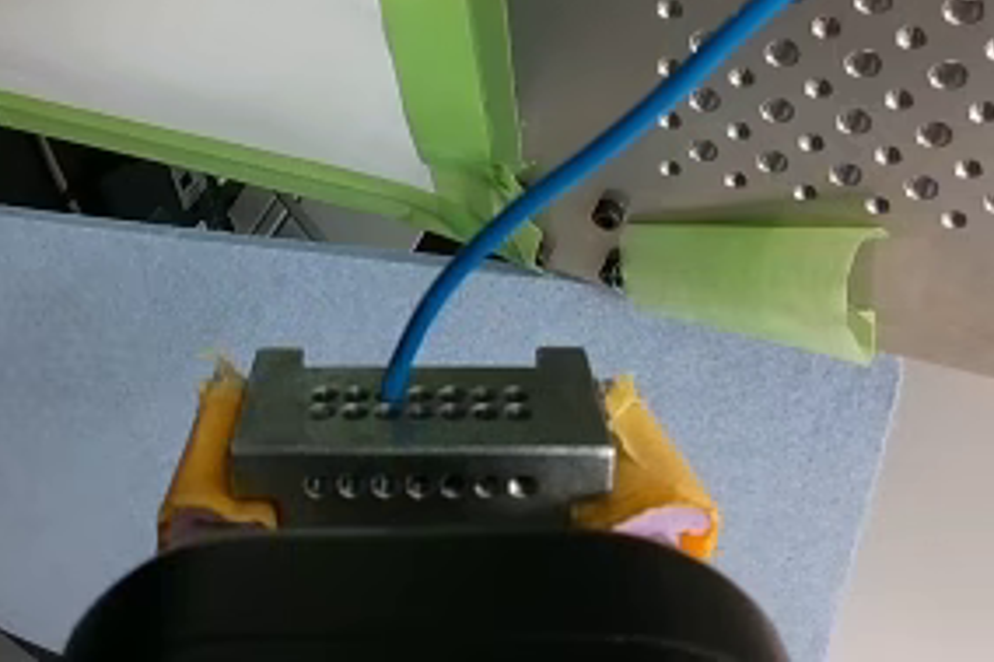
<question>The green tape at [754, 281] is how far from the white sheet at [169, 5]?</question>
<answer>approx. 8.9 in</answer>
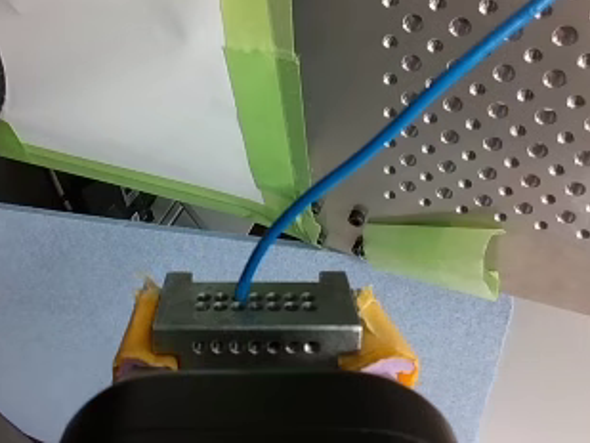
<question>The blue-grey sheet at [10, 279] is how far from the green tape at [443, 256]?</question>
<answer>approx. 16.0 in</answer>
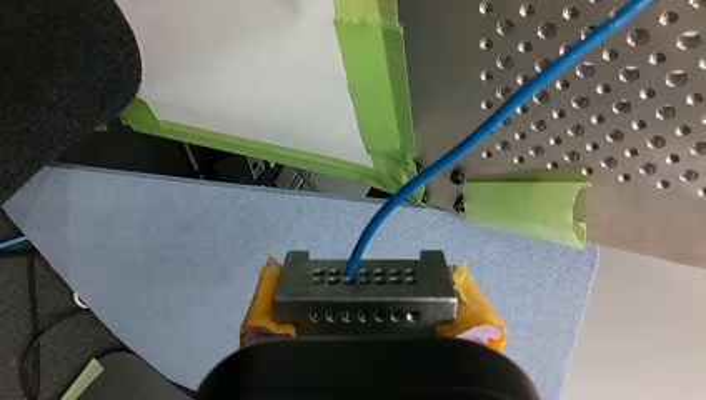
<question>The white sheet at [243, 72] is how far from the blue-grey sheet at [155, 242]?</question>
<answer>approx. 10.0 in</answer>
